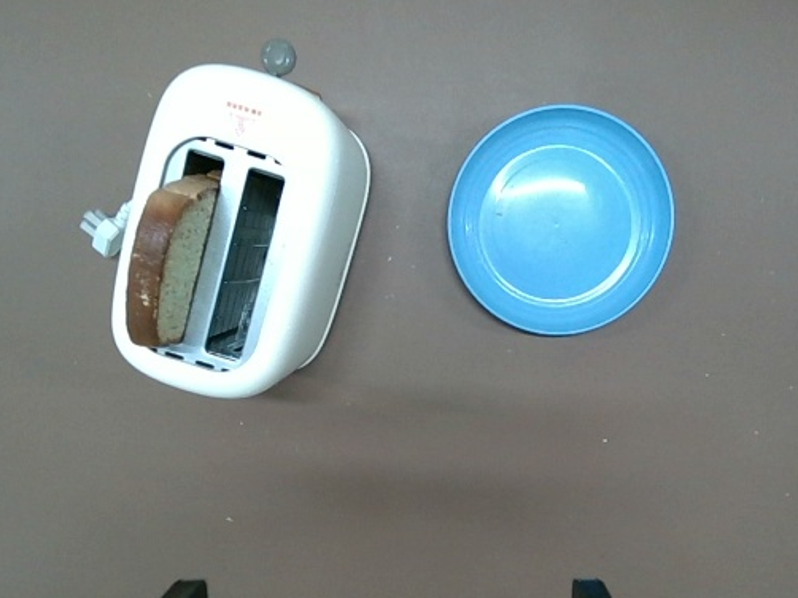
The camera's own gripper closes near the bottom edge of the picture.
Operator: Is the slice seen at (174, 229) to the gripper's left or to its right?
[a] left
[b] right
Robot: a
Operator: Need depth of the slice seen at (174, 229) from the camera.
[a] 675 mm
[b] 353 mm
[c] 1291 mm
Robot: b
Operator: From fingertips to the toaster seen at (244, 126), what's the distance?
[a] 335 mm
[b] 656 mm
[c] 1283 mm
Robot: a
